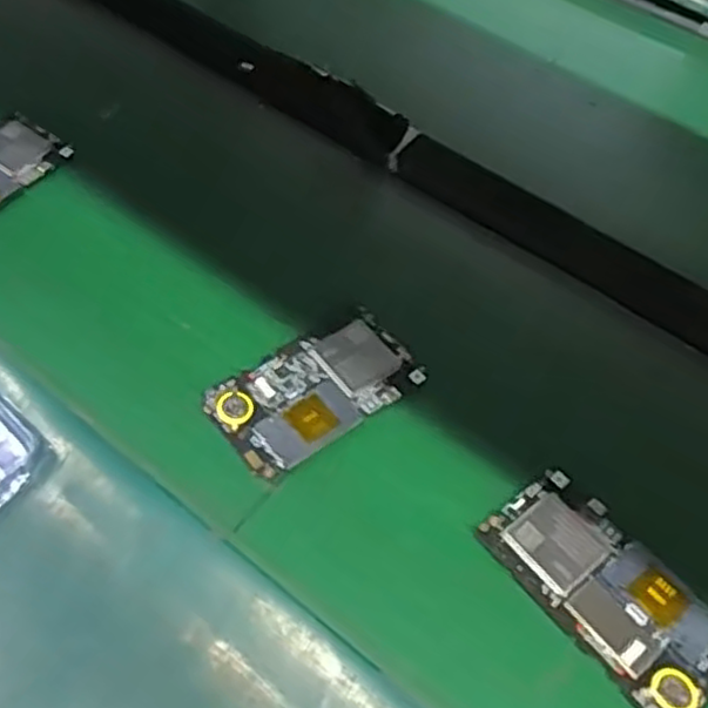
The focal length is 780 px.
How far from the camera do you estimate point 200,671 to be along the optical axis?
1.178 ft

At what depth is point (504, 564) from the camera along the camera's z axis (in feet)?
1.401

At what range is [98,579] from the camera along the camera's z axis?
374 millimetres

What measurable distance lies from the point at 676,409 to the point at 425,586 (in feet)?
1.046

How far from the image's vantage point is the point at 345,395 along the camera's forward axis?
0.462m

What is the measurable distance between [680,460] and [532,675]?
0.998ft

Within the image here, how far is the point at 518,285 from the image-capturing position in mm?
655

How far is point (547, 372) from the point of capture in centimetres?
67.1

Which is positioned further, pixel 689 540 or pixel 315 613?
pixel 689 540

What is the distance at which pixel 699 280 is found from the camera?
644 millimetres

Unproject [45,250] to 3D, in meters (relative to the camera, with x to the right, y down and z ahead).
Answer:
(-0.208, -0.069, 0.495)

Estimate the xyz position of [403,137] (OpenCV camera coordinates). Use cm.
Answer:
(3.3, -16.2, 59.5)

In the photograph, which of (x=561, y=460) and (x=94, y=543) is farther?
(x=561, y=460)

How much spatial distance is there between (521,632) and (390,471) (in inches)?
4.02

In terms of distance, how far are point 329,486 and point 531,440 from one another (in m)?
0.299

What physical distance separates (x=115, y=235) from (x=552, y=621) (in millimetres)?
356

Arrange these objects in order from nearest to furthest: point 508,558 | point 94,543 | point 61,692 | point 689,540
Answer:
point 61,692
point 94,543
point 508,558
point 689,540

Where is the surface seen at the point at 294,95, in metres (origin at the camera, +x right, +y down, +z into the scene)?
(-0.050, -0.206, 0.618)

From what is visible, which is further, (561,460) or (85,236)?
(561,460)

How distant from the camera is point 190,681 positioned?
357mm

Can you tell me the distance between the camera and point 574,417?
672 millimetres

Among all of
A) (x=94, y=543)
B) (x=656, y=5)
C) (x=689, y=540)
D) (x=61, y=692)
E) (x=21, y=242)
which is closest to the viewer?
(x=61, y=692)

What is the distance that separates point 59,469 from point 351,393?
172mm
